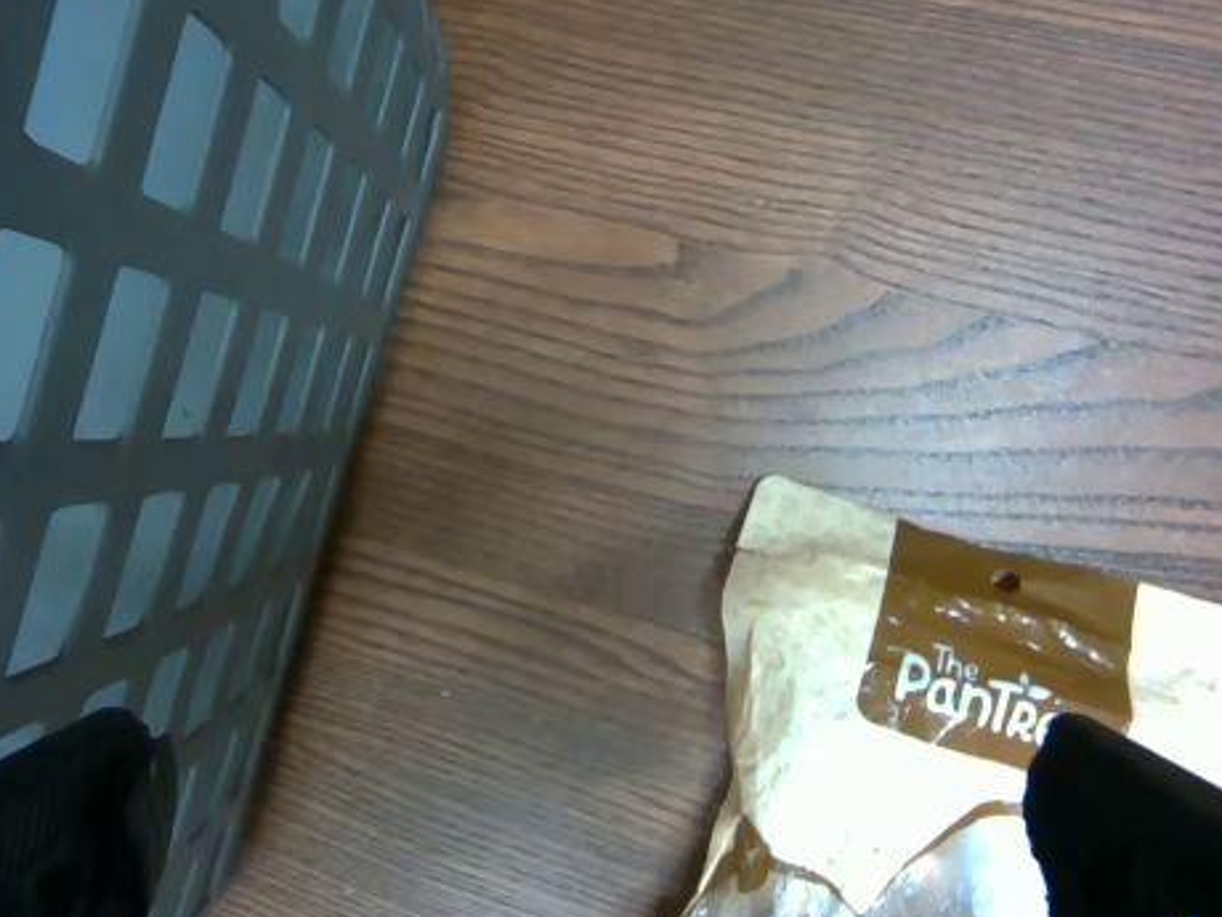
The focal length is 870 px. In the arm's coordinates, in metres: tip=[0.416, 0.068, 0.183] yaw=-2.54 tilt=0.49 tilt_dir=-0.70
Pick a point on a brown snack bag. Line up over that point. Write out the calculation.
Brown snack bag: pixel (920, 641)
Spot straight below the gripper: (648, 572)
Offset right in the image ≈ 0.077 m
Offset up in the image ≈ -0.014 m
Image right, in the arm's axes = (cos(yaw), sin(yaw)) = (cos(-2.54), sin(-2.54)) = (-0.824, -0.566)
Image up, in the arm's axes = (-sin(yaw), cos(yaw)) = (0.566, -0.824)
Move = offset right × image right + offset up × image up = 0.077 × (-0.824, -0.566) + (-0.014) × (0.566, -0.824) = (-0.071, -0.032) m
Goal = tip + move = (0.416, 0.068) + (-0.071, -0.032) = (0.345, 0.036) m
Length of the move = √((-0.071)² + (-0.032)²) = 0.078 m
Lined up before the move (within 0.02 m)? 0.078 ≥ 0.02, so no
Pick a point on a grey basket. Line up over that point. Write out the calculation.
Grey basket: pixel (75, 176)
Spot straight below the gripper: (648, 572)
Offset right in the image ≈ -0.065 m
Offset up in the image ≈ 0.070 m
Image right, in the arm's axes = (cos(yaw), sin(yaw)) = (cos(-2.54), sin(-2.54)) = (-0.824, -0.566)
Image up, in the arm's axes = (-sin(yaw), cos(yaw)) = (0.566, -0.824)
Move = offset right × image right + offset up × image up = -0.065 × (-0.824, -0.566) + 0.070 × (0.566, -0.824) = (0.093, -0.021) m
Goal = tip + move = (0.416, 0.068) + (0.093, -0.021) = (0.509, 0.047) m
Length of the move = √(0.093² + (-0.021)²) = 0.095 m
Lined up before the move (within 0.02 m)? 0.095 ≥ 0.02, so no
